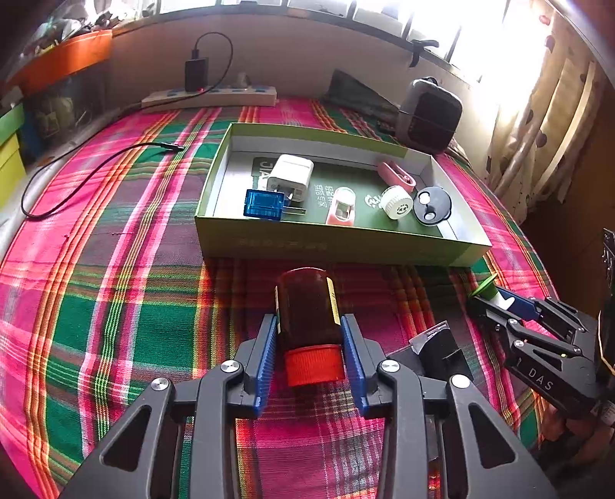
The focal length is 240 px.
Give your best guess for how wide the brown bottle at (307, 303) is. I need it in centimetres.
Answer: 2.8 cm.
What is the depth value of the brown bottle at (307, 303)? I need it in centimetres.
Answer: 11.0 cm.
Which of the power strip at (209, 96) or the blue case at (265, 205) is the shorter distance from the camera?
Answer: The blue case.
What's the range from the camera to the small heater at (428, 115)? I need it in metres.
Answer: 0.314 m.
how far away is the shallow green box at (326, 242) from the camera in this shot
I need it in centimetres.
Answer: 14.6 cm.
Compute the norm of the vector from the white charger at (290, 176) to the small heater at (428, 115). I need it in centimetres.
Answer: 31.8 cm.
